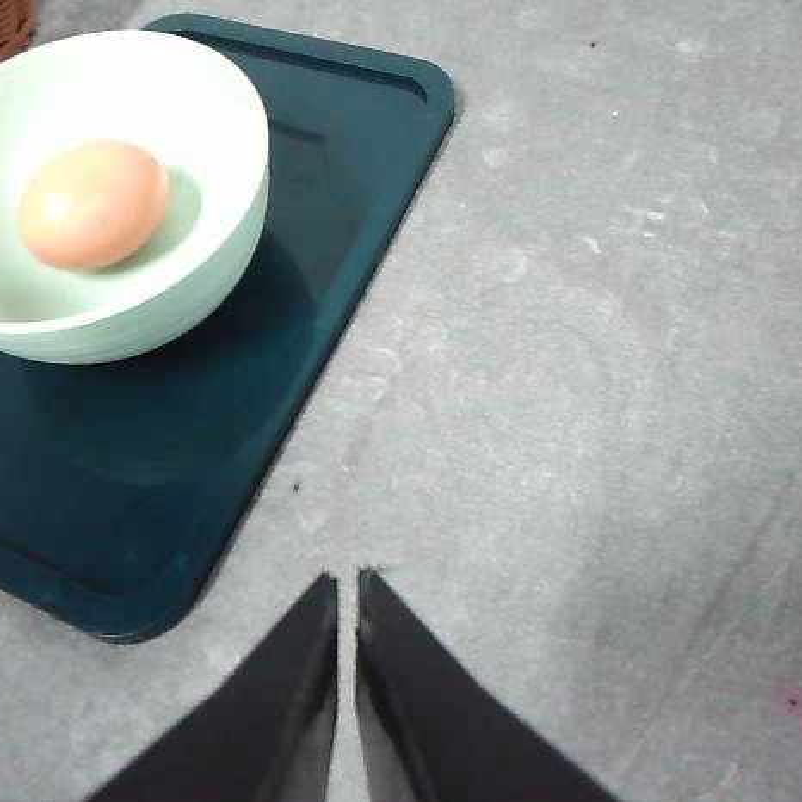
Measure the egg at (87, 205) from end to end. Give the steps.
Real size ≈ 5.3 cm
Endpoints: (19, 205), (166, 205)
Size in the image = 166 − 19 = 147 px
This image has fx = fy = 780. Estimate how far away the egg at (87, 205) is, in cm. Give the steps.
Distance from the camera = focal length × real size ÷ size in the image = 780 × 5.3 ÷ 147 = 28.1 cm
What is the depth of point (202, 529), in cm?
25.5
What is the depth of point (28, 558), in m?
0.259
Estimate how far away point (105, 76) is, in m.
0.296
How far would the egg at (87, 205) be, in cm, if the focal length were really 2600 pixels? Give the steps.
Distance from the camera = focal length × real size ÷ size in the image = 2600 × 5.3 ÷ 147 = 93.7 cm
